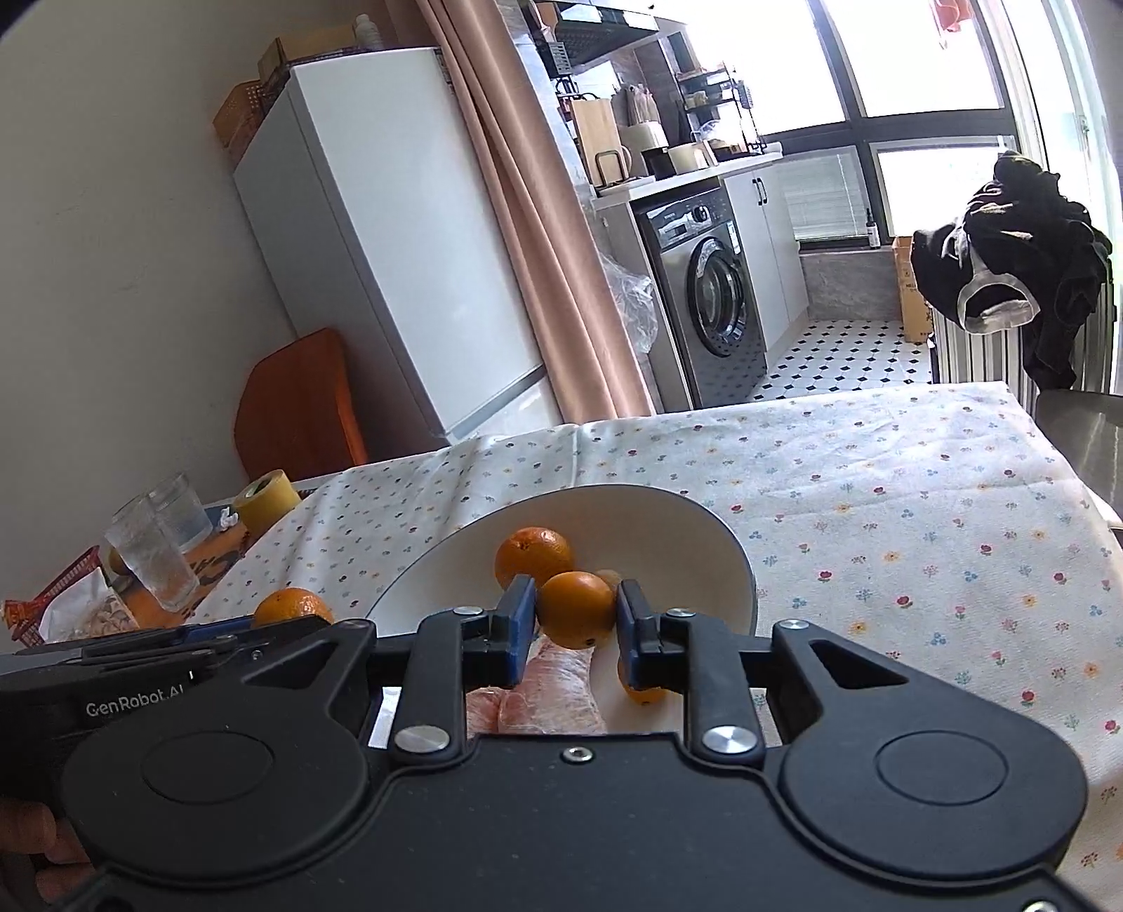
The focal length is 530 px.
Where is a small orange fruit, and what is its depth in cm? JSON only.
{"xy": [535, 552], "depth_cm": 27.0}
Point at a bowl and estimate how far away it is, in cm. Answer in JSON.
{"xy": [660, 539], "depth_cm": 26.5}
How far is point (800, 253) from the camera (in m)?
2.31
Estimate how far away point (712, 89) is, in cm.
205.0
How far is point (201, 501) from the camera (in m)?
1.10
